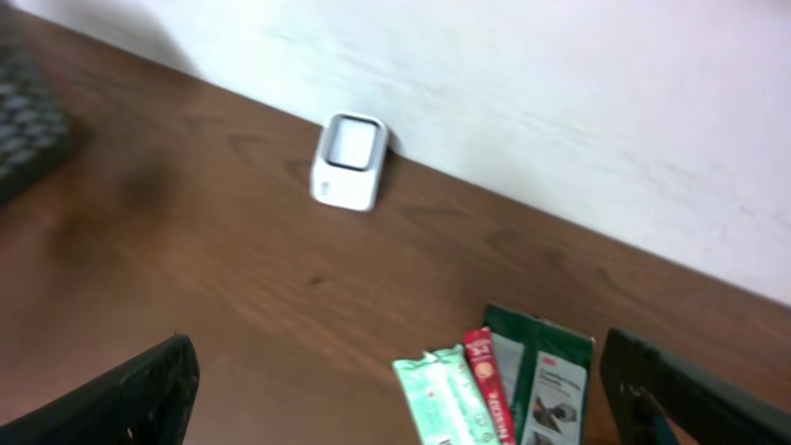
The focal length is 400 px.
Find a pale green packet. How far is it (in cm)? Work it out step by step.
Pixel: (449, 409)
Edge pixels: (413, 415), (477, 390)
Span in the image = sqrt((477 - 413)^2 + (415 - 390)^2) = 69 px
Real span: about 7.6 cm
Depth = focal length * real span / span in the image = 400 * 7.6 / 69 = 44.1 cm
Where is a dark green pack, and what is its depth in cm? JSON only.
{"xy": [541, 352], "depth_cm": 49.4}
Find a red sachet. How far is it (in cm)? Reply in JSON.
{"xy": [478, 350], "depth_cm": 48.3}
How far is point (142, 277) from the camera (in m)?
0.508
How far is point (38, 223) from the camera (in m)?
0.535
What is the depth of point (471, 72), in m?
0.521
